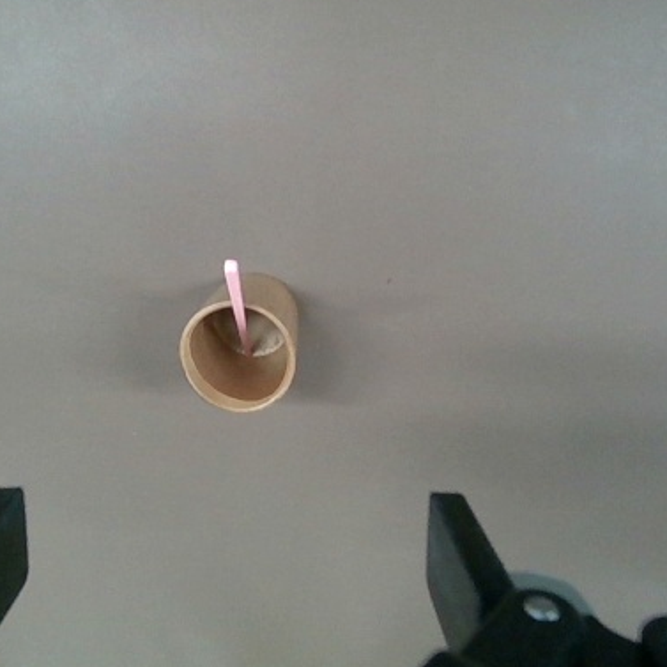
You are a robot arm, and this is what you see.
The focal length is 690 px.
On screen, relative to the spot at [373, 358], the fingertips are lower.
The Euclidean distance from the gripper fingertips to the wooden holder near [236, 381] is 38 centimeters.
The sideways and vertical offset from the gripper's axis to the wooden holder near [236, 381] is 2 centimeters left and 8 centimeters down.
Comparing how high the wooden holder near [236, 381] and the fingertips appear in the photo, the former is higher.
